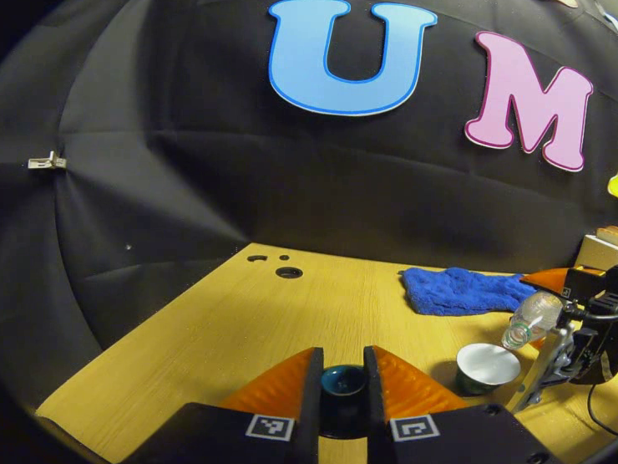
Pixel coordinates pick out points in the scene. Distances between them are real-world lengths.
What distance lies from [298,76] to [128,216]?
1.661 ft

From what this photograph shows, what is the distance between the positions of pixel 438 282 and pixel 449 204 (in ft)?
0.645

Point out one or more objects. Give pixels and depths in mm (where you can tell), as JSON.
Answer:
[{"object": "small cream box", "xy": [608, 252]}, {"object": "uncovered teacup", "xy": [485, 365], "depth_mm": 224}, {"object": "dark teal teacup lid", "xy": [342, 383], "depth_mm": 114}, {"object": "blue cloth", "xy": [463, 290], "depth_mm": 464}, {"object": "wooden table", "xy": [271, 323], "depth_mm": 373}, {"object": "clear water bottle", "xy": [529, 318]}]

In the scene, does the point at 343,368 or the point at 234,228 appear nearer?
the point at 343,368

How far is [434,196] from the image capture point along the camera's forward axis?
1.733ft

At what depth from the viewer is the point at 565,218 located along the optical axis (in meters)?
0.468

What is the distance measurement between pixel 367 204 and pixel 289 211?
0.581 feet

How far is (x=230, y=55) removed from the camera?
1.391ft

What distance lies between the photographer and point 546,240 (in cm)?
51.3

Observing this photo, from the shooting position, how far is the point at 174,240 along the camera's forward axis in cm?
61.9

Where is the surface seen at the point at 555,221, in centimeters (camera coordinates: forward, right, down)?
(48.1, 63.3, -3.0)

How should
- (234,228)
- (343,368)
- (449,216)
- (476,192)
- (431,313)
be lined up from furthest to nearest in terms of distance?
(234,228) > (449,216) > (476,192) > (431,313) > (343,368)

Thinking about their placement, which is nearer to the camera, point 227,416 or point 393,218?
point 227,416

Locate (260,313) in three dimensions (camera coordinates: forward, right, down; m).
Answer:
(0.400, -0.077, 0.142)

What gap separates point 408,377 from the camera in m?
0.097

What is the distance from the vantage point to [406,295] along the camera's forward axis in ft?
1.623

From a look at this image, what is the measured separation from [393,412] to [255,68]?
58.7 cm

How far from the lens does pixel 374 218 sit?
0.587 metres
